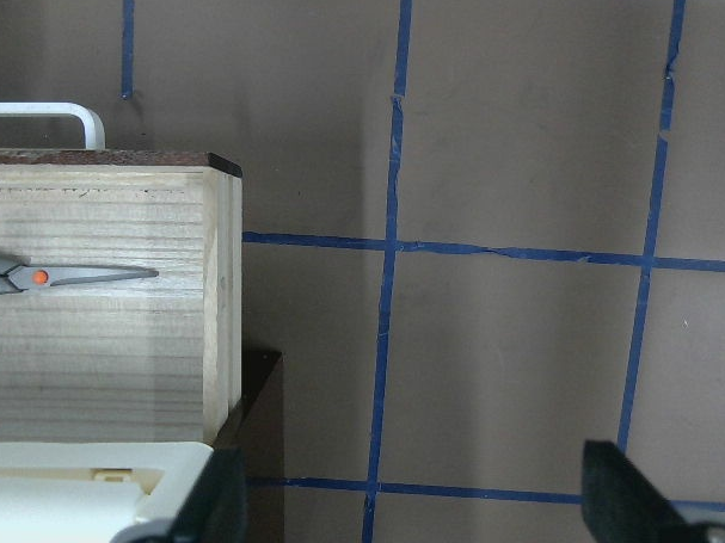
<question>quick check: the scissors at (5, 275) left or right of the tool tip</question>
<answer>left</answer>
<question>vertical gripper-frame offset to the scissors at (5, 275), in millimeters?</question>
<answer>18 up</answer>
